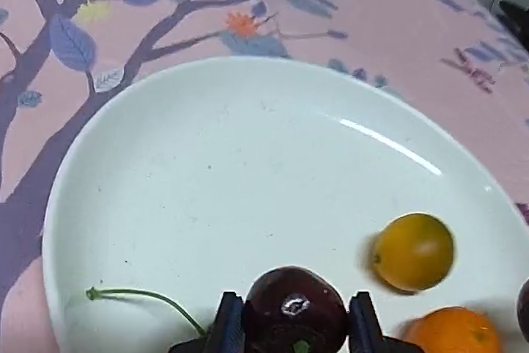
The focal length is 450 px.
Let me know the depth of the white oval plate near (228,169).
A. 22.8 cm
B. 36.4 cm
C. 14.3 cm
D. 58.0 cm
A. 22.8 cm
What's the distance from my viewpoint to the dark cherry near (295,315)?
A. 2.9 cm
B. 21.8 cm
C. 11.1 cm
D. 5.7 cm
C. 11.1 cm
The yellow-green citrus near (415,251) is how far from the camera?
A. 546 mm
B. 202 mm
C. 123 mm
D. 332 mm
B. 202 mm
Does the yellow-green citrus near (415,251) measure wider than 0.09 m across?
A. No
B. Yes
A. No
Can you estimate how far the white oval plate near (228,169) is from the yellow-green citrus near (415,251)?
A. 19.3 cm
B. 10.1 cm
B. 10.1 cm
